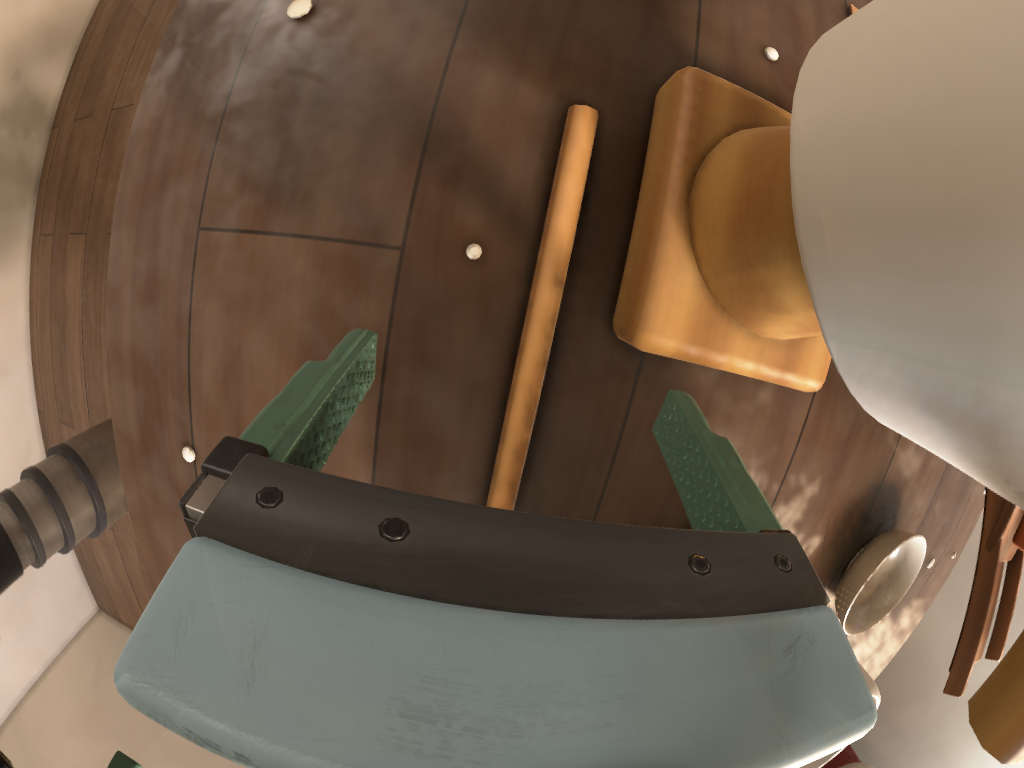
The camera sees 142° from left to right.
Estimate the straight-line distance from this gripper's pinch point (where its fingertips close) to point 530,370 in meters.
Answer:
0.056

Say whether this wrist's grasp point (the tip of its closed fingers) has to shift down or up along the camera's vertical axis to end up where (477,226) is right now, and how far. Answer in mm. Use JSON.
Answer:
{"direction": "up", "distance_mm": 82}

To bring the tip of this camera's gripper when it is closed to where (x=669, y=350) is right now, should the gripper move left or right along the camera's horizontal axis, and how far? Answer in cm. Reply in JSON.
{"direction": "right", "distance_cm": 6.8}

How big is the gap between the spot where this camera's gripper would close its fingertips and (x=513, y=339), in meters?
0.071

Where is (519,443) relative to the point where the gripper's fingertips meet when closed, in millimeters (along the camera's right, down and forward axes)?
(0, 32, 65)

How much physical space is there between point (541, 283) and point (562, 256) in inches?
0.67

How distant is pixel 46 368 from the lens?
91.1cm

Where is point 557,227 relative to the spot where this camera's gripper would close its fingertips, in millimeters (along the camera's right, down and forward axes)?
(18, -76, 38)

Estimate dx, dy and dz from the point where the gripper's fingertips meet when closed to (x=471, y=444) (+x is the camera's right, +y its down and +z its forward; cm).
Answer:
(-2.7, 3.5, 8.2)

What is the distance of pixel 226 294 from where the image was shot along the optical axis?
0.673 ft

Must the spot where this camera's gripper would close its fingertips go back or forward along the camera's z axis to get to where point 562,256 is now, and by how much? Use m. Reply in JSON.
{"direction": "forward", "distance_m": 0.042}

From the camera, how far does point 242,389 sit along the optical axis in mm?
220

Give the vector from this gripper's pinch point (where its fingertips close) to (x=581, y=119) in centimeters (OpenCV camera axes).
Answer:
(3.1, -13.2, 2.4)

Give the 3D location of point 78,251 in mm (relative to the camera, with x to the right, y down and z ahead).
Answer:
(-1518, -464, 821)

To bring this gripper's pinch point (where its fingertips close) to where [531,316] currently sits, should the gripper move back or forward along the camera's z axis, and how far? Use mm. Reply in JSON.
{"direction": "forward", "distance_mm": 50}

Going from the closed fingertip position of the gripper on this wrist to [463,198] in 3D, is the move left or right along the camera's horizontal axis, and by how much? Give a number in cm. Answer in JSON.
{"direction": "left", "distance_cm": 2.9}

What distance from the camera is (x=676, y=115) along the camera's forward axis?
0.506 feet

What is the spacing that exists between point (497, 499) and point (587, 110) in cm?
21.4

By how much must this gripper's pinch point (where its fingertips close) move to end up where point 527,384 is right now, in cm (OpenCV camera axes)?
(0.4, 0.0, 5.7)
